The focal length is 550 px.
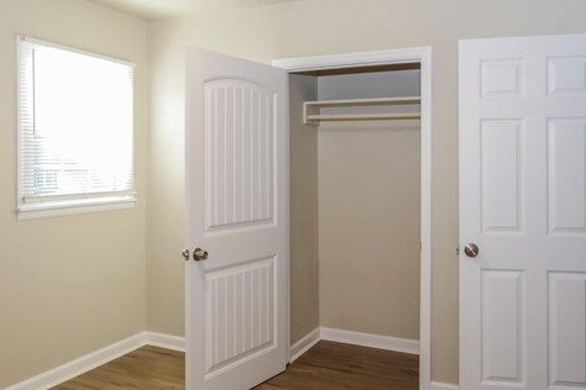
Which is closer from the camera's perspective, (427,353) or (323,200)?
(427,353)

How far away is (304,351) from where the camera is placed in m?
4.24

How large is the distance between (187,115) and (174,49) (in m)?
1.36

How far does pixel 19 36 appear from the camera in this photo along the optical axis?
3169mm

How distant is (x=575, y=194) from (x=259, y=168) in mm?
1767

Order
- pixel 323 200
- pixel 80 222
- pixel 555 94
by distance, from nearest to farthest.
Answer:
1. pixel 555 94
2. pixel 80 222
3. pixel 323 200

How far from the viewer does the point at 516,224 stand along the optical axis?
3.02 meters

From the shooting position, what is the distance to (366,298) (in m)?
4.44

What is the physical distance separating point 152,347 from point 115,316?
42cm

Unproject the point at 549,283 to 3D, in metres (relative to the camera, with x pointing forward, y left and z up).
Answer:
(2.99, -1.35, -0.47)

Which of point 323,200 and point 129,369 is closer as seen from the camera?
point 129,369

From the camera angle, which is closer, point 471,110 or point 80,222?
point 471,110

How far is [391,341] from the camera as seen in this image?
4.35 metres

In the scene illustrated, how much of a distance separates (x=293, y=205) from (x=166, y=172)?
3.32 ft

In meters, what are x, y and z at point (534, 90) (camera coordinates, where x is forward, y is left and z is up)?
(2.97, -1.25, 0.54)

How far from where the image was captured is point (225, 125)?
323 centimetres

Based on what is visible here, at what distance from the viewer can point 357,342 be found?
445 centimetres

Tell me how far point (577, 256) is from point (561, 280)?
151 millimetres

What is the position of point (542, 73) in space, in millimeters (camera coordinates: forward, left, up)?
(2960, -1285, 629)

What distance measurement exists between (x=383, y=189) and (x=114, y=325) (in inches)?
90.3

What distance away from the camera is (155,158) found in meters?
4.24

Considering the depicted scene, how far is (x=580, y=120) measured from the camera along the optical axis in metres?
2.94

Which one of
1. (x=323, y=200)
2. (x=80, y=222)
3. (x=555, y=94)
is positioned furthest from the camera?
(x=323, y=200)
